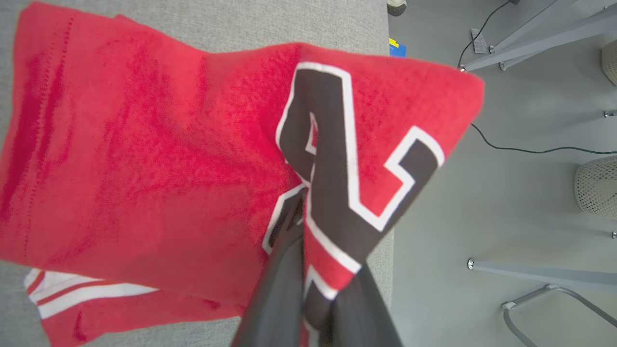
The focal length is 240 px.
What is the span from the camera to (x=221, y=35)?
187 millimetres

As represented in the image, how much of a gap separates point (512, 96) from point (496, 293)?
37.77 inches

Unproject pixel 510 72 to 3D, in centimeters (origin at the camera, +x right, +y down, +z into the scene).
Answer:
(104.5, -51.5, 117.6)

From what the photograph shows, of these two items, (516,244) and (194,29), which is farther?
(516,244)

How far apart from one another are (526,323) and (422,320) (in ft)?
2.446

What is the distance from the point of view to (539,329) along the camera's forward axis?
43.33 inches

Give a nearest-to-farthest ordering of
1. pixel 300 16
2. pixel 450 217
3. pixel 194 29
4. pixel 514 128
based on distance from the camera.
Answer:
1. pixel 194 29
2. pixel 300 16
3. pixel 450 217
4. pixel 514 128

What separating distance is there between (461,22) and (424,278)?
1203mm

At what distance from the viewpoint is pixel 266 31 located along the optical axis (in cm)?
20.2

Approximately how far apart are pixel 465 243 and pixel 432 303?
29.7 centimetres

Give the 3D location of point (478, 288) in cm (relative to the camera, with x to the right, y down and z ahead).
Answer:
(75.1, 51.0, 101.2)

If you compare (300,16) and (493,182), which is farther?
(493,182)

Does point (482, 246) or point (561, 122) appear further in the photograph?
point (561, 122)

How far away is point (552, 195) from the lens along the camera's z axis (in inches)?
46.10

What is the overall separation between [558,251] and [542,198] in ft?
0.962

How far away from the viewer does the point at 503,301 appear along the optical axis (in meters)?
1.104

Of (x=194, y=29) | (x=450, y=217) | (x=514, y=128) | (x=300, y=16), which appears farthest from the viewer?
(x=514, y=128)

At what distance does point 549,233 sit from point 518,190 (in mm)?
306

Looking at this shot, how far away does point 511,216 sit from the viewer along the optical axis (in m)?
1.097

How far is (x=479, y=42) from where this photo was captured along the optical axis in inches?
45.07

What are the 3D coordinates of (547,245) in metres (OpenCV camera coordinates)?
(1.220, 0.368, 1.147)

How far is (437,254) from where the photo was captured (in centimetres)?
93.5

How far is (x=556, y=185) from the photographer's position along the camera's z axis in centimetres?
118.5
